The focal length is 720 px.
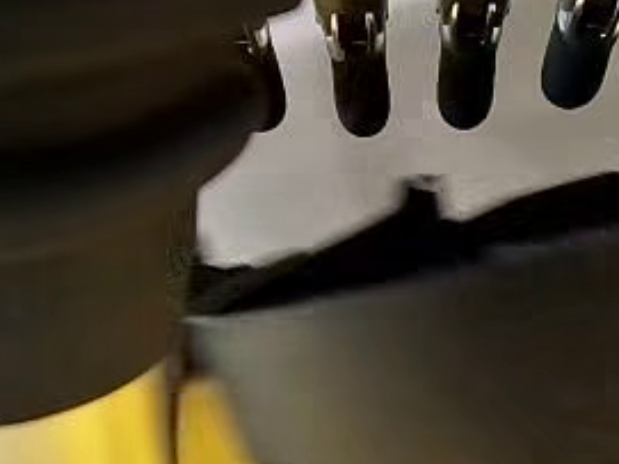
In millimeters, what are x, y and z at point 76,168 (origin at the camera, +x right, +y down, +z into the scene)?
(-19, -5, 64)

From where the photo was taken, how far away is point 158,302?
3.08 inches

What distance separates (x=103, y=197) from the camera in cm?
6.6

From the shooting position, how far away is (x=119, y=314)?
76 mm

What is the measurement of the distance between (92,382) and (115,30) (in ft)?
0.12

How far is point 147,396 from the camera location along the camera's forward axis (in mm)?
84

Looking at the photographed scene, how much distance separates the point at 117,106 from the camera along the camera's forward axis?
6.4 centimetres

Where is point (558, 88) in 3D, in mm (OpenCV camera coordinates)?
(63, -37, 176)

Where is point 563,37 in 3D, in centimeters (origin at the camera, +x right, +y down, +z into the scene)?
(5.9, -4.5, 16.2)

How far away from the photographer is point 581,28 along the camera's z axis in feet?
0.50

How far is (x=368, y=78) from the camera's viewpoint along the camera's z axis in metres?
0.19

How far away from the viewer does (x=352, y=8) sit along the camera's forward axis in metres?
0.16

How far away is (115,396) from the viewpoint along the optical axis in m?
0.08
